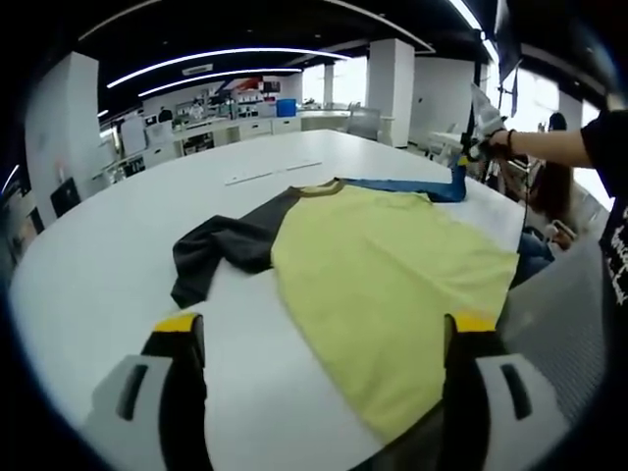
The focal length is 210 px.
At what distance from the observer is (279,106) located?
2307mm

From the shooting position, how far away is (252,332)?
183 mm

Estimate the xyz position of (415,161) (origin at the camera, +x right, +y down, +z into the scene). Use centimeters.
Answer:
(35.2, -26.7, 69.6)

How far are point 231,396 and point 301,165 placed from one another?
59.4cm

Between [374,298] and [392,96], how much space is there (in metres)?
4.432

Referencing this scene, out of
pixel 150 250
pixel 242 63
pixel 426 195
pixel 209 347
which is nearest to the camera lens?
pixel 209 347

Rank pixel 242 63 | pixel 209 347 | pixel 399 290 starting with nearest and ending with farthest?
pixel 209 347
pixel 399 290
pixel 242 63

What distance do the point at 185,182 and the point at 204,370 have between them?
57.8 centimetres

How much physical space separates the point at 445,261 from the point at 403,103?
4.580m

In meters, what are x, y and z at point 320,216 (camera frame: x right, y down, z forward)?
(-0.003, -0.027, 0.356)

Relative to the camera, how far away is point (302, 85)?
537.1cm

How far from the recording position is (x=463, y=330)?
0.233ft

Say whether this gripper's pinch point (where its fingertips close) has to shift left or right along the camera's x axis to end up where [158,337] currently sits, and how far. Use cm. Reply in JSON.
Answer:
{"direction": "left", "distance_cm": 7.2}

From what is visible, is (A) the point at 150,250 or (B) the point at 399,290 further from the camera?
(A) the point at 150,250

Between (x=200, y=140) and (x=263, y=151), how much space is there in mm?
4294

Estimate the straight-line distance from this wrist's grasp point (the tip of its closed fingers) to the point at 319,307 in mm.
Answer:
91

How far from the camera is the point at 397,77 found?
3132 mm

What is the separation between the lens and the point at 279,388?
13.8 centimetres

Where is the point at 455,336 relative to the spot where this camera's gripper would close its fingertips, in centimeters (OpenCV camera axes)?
(6.3, -0.3, -5.3)

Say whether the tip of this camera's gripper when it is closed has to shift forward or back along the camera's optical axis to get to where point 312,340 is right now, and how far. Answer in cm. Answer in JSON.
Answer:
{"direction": "forward", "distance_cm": 5.5}

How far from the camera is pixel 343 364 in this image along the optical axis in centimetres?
15.9

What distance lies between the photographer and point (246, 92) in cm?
459.2

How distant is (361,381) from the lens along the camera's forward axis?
0.473 feet

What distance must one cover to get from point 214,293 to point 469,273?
34.7 centimetres

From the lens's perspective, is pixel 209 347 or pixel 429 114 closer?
pixel 209 347

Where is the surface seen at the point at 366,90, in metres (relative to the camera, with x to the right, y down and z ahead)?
(1.026, -3.283, 3.936)
